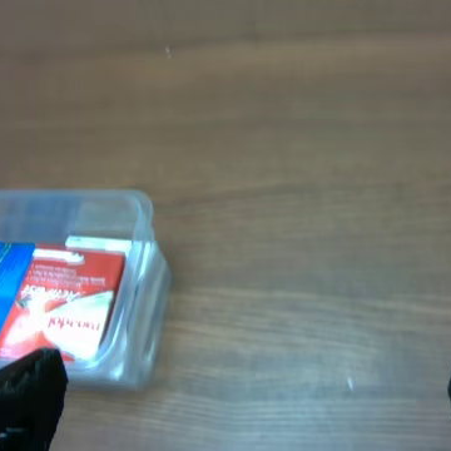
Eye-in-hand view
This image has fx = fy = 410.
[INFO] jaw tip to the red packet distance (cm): 23.7
